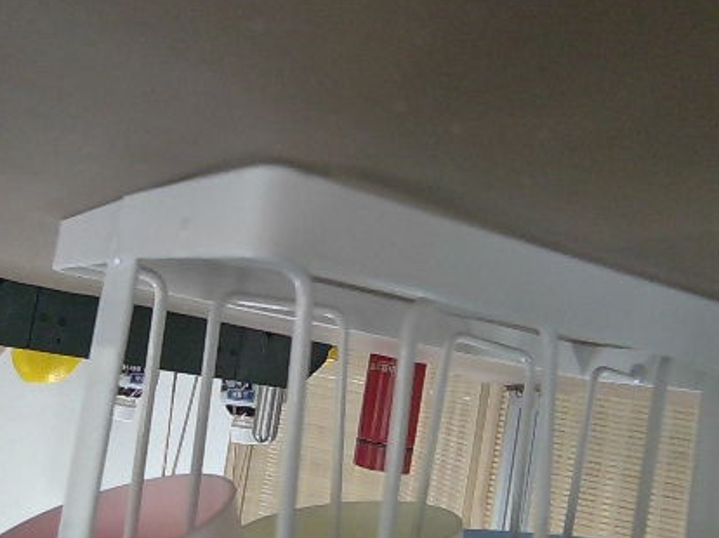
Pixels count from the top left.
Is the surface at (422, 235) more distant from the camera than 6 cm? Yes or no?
Yes.
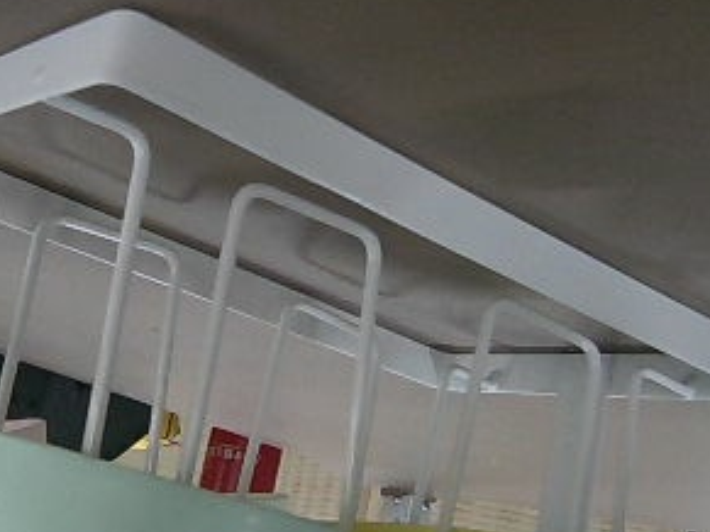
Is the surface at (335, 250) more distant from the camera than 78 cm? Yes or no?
No.
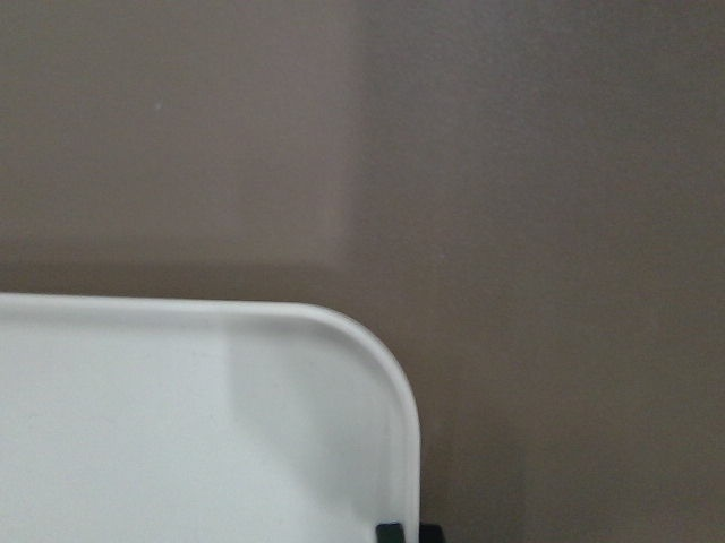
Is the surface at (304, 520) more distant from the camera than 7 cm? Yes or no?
Yes.
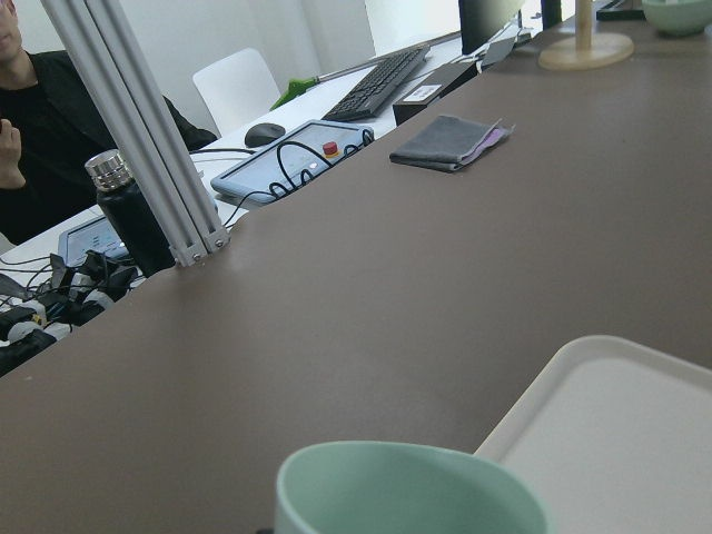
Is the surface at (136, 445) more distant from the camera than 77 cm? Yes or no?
No.
